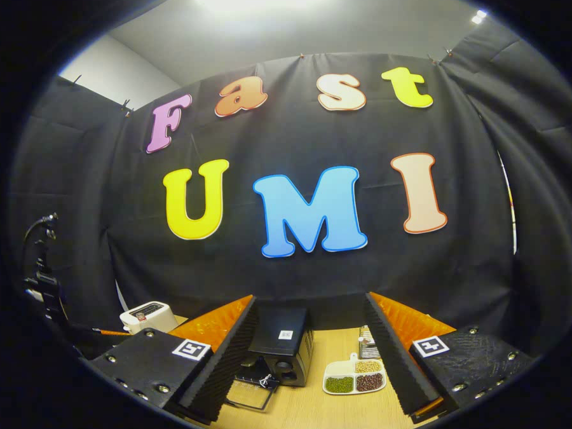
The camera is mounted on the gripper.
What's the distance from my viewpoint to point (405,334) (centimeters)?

7.6 centimetres

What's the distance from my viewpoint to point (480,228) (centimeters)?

47.9 centimetres

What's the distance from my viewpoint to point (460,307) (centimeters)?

48.4 centimetres

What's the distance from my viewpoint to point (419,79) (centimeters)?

56.3 centimetres

